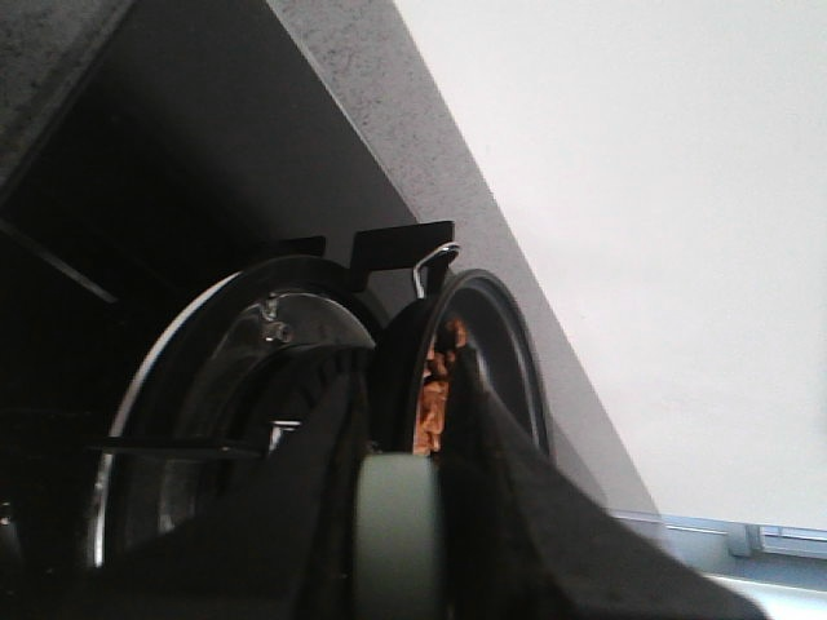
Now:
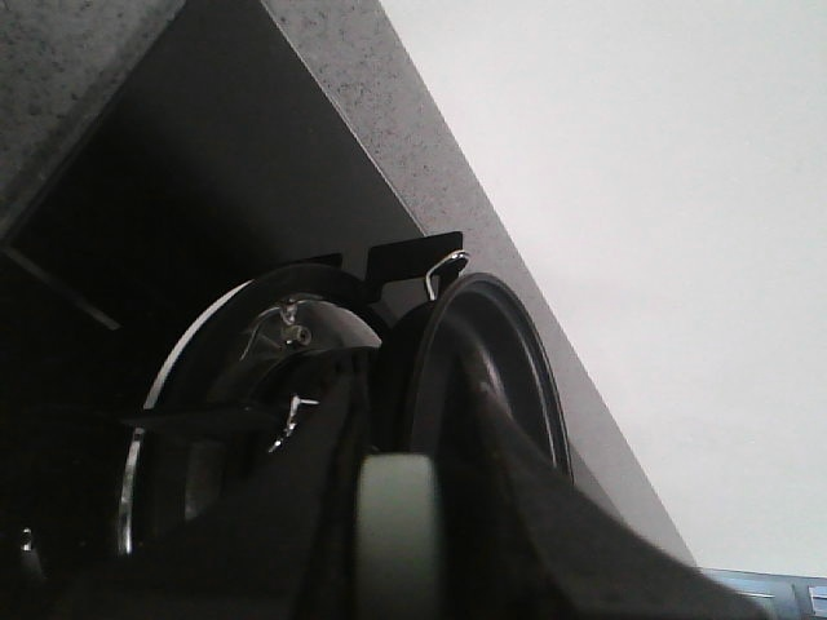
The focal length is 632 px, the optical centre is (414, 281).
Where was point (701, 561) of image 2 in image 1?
[664, 509]
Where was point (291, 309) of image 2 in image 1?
[272, 304]
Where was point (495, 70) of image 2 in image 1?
[491, 34]
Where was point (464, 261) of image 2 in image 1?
[455, 253]
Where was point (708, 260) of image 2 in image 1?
[697, 236]
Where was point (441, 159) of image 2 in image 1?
[430, 127]
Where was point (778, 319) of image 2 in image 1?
[761, 295]
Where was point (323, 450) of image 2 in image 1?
on the gripper
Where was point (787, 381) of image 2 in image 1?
[764, 353]
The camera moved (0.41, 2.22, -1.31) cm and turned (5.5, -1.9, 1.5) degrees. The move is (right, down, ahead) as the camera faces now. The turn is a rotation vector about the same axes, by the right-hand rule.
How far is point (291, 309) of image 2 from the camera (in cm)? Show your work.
Same point in image 1: (272, 304)
Lens distortion: small
Corrected for the turn = (272, 304) rotated by (-5.5, 1.9, -1.5) degrees = (294, 368)
Disparity in y = 368 - 309 = 59 px
Pixels from centre = 368 - 281 = 87 px
Depth = (focal length * move down - pixels from centre * move ahead) / disparity = (632 * 2.22 - 87 * (-1.31)) / 59 = (1403.04 - (-113.97)) / 59 = 1517.01 / 59 = 25.7 cm
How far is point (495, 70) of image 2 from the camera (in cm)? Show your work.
Same point in image 1: (491, 34)
Lens distortion: small
Corrected for the turn = (491, 34) rotated by (-5.5, 1.9, -1.5) degrees = (504, 99)
Disparity in y = 99 - 70 = 29 px
Pixels from centre = 99 - 281 = -182 px
Depth = (focal length * move down - pixels from centre * move ahead) / disparity = (632 * 2.22 - (-182) * (-1.31)) / 29 = (1403.04 - 238.42) / 29 = 1164.62 / 29 = 40.2 cm
